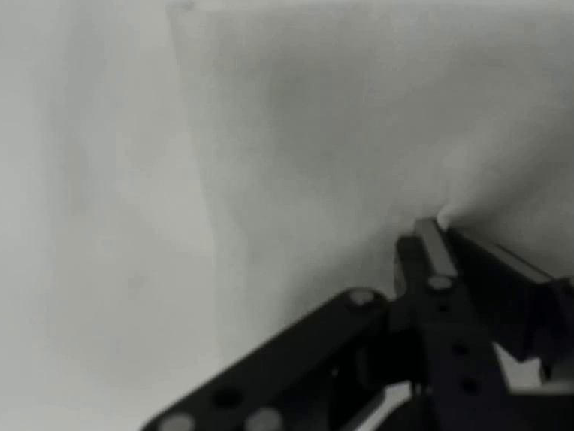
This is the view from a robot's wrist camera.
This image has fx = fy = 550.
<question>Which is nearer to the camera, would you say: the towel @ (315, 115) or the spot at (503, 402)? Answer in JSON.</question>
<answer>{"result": "spot at (503, 402)"}</answer>
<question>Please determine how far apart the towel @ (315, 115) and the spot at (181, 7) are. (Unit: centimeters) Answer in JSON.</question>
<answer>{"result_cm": 5.7}</answer>
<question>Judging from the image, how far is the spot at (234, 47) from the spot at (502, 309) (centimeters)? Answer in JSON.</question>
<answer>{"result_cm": 10.7}</answer>
